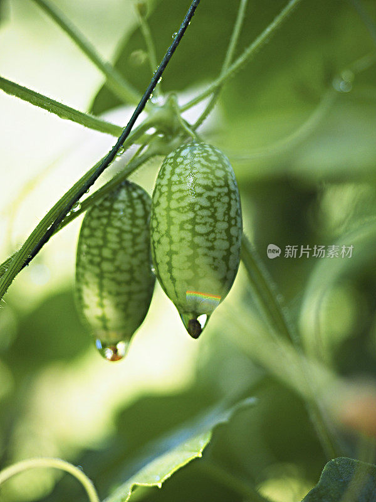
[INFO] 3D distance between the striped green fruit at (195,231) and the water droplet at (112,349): 2.8 cm
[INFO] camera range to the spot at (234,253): 10.6 cm
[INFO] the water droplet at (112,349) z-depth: 12.2 cm
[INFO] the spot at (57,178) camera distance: 18.2 cm
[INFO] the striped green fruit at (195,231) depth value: 10.5 cm
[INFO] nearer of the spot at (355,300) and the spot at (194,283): The spot at (194,283)
